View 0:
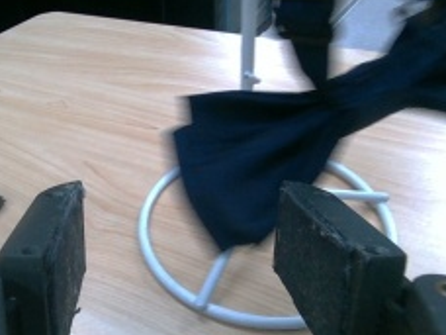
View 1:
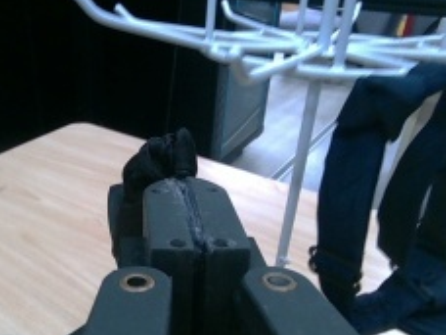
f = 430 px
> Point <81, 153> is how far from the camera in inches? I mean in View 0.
Point <81, 153> sits 11.7 in from the camera.
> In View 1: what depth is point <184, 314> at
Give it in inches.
The estimated depth of point <184, 314> from the camera is 3.2 in.
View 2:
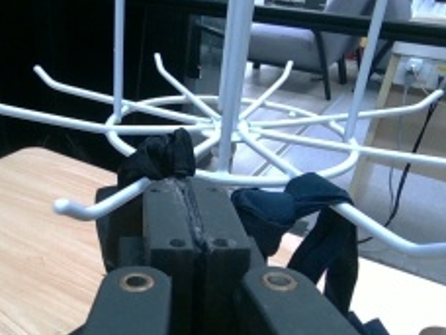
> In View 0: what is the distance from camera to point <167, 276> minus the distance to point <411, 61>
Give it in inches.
Point <167, 276> is farther from the camera than point <411, 61> by 3.3 in.
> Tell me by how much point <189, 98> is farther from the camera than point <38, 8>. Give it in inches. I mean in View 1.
Point <189, 98> is farther from the camera than point <38, 8> by 8.9 in.
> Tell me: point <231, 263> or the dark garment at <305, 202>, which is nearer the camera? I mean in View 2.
Comparing point <231, 263> and the dark garment at <305, 202>, the smaller distance from the camera belongs to point <231, 263>.
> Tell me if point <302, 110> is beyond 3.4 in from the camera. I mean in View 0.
Yes
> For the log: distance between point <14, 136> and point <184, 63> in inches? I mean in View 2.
Point <14, 136> and point <184, 63> sit about 24.2 in from each other.
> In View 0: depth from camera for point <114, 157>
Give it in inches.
The z-distance from the camera to point <114, 157> is 11.5 in.
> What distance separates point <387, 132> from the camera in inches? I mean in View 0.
Point <387, 132> is at a depth of 12.3 in.
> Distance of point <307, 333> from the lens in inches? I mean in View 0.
The camera sees point <307, 333> at a depth of 7.5 in.
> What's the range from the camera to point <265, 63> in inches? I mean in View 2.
The z-distance from the camera to point <265, 63> is 129.0 in.
